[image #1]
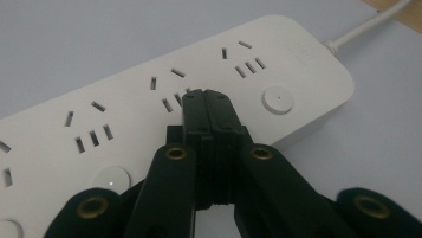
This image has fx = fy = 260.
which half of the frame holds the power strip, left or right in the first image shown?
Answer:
left
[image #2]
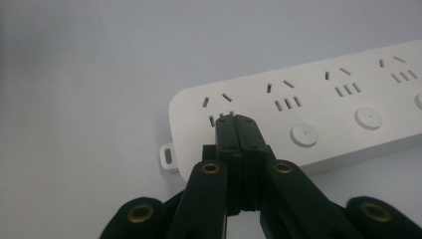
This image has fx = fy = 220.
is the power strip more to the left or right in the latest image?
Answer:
right
